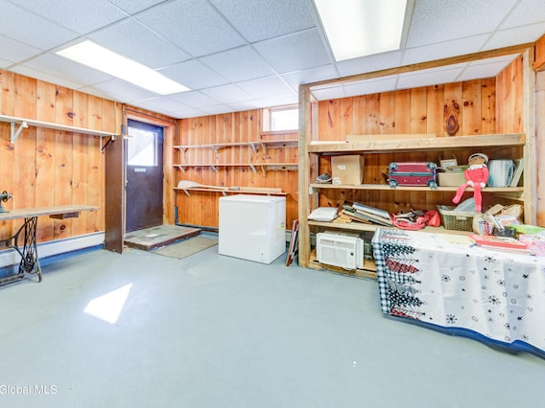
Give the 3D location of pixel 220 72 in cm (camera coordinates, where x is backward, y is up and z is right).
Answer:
(-287, 152, -61)

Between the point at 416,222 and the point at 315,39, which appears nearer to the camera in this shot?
the point at 315,39

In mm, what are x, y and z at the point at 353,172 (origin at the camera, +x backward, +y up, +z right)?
(-3044, 379, 979)

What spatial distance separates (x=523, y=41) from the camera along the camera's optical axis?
225cm

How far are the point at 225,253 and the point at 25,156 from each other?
2.81 meters

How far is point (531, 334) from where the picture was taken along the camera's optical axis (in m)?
1.66

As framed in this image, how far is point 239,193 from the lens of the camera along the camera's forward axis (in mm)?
4547

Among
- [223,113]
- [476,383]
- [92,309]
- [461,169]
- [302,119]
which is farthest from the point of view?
[223,113]

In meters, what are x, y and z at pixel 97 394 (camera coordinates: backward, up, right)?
(-1.30, -1.00, -0.92)

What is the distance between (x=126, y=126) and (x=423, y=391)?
15.8ft

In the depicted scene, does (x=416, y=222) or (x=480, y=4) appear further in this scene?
(x=416, y=222)

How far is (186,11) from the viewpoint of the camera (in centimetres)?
183

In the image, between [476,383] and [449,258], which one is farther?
[449,258]

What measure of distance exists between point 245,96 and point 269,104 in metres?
0.56

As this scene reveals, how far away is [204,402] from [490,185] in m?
2.98

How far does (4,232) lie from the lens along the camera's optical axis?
2.90 m

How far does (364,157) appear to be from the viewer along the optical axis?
3422 mm

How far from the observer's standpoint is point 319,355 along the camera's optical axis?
164cm

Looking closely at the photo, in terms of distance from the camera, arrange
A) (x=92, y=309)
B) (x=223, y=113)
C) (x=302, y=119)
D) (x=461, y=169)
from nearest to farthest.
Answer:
(x=92, y=309) → (x=461, y=169) → (x=302, y=119) → (x=223, y=113)

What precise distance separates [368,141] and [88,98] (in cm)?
398

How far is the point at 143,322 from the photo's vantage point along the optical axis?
1.95m

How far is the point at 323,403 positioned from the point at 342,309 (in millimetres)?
997

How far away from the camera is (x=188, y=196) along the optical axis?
202 inches
